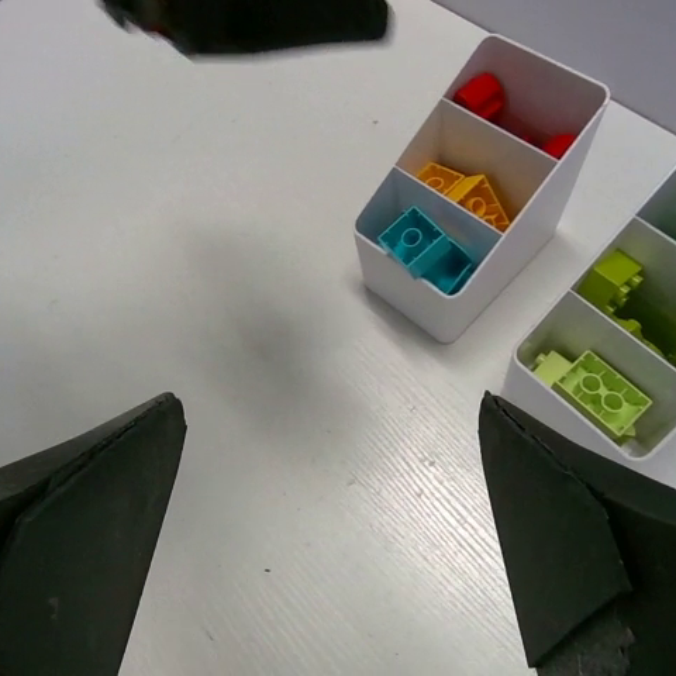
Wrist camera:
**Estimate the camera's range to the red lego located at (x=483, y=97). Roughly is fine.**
The z-distance from the camera to the red lego located at (x=483, y=97) is 38 centimeters.

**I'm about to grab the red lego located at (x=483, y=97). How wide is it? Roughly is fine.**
To fit around the red lego located at (x=483, y=97), the fingers should spread 3 centimeters.

